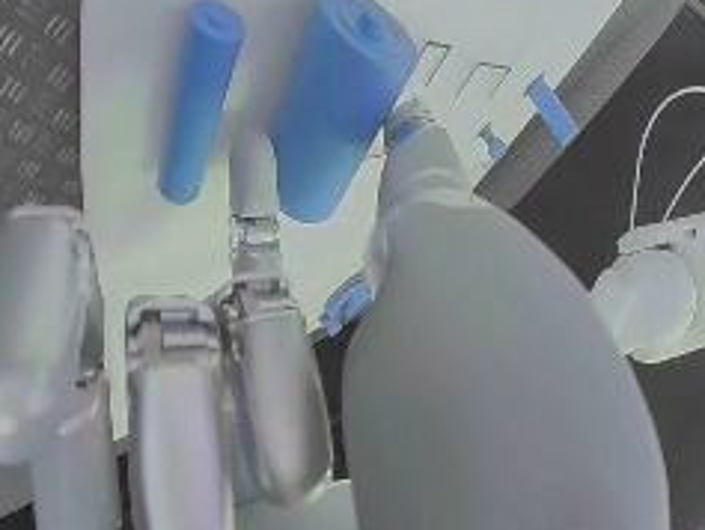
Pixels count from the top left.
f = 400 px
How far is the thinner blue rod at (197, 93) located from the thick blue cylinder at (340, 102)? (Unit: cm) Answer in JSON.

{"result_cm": 3.9}

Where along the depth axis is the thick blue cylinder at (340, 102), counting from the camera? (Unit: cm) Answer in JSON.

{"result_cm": 11.0}

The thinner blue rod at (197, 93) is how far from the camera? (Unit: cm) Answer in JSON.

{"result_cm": 9.3}

